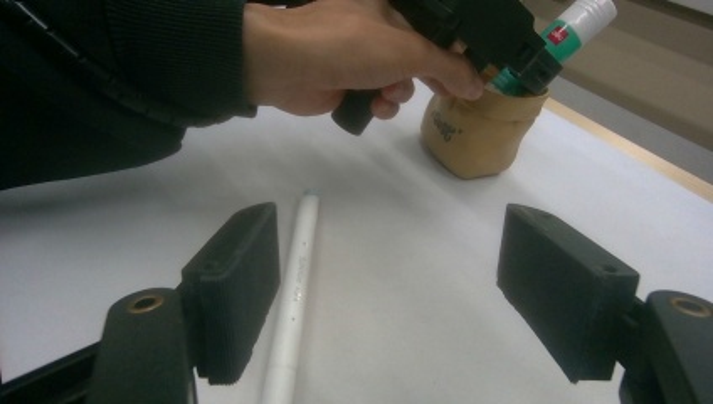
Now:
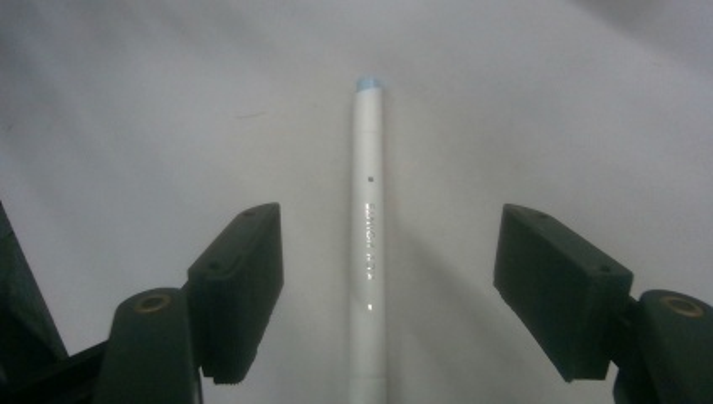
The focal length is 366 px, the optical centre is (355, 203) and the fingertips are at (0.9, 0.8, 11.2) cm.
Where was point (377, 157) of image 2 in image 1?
[311, 232]
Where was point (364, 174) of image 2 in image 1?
[300, 240]
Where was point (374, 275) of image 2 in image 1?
[298, 299]
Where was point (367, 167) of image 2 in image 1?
[303, 236]
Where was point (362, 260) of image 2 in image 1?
[291, 289]
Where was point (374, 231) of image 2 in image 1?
[302, 274]
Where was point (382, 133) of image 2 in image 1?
[316, 221]
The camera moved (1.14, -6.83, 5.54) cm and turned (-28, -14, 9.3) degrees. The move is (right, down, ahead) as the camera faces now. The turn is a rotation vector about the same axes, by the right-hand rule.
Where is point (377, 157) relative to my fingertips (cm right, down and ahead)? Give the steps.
In image 1: (311, 232)
Lens distortion: small
Without the rotation = (311, 232) rotated by (28, 14, -9.3) degrees = (392, 44)
Shift in y = 44 − 157 = -113 px
Pixels from centre = 44 − 203 = -159 px
Depth = (focal length × move down − pixels from centre × move ahead) / shift = (366 × (-6.83) − (-159) × 5.54) / (-113) = (-2499.78 − (-880.86)) / (-113) = -1618.92 / (-113) = 14.3 cm
Right of the camera = (x − centre x) × depth / focal length = (377 − 355) × 14.3 / 366 = 0.9 cm
Down from the camera = (y − centre y) × depth / focal length = (157 − 203) × 14.3 / 366 = -1.8 cm
From the fingertips = (right, down, depth) − fingertips = (0.9, -1.8, 14.3) − (0.9, 0.8, 11.2) = (0.0, -2.6, 3.1) cm
Between the fingers? no
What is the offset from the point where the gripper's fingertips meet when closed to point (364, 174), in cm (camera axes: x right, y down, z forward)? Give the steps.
In image 1: (300, 240)
Lens distortion: small
Without the rotation = (300, 240) rotated by (28, 14, -9.3) degrees = (382, 55)
Shift in y = 55 − 174 = -119 px
Pixels from centre = 55 − 203 = -148 px
Depth = (focal length × move down − pixels from centre × move ahead) / shift = (366 × (-6.83) − (-148) × 5.54) / (-119) = (-2499.78 − (-819.92)) / (-119) = -1679.86 / (-119) = 14.1 cm
Right of the camera = (x − centre x) × depth / focal length = (364 − 355) × 14.1 / 366 = 0.3 cm
Down from the camera = (y − centre y) × depth / focal length = (174 − 203) × 14.1 / 366 = -1.1 cm
From the fingertips = (right, down, depth) − fingertips = (0.3, -1.1, 14.1) − (0.9, 0.8, 11.2) = (-0.6, -1.9, 2.9) cm
Between the fingers? no
